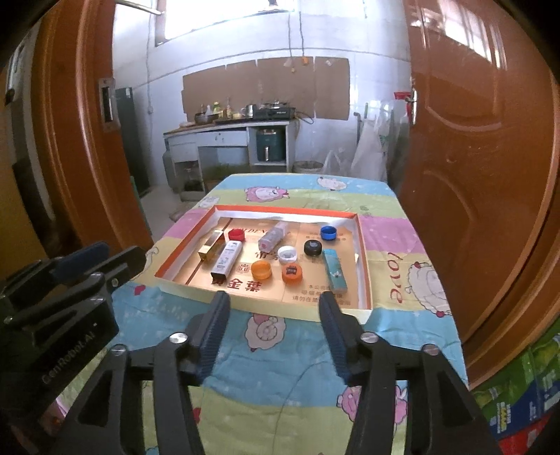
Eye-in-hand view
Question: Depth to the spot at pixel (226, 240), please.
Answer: about 39 centimetres

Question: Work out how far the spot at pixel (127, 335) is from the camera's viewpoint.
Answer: about 22 centimetres

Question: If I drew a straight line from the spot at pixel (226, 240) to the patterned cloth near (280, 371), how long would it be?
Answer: about 26 centimetres

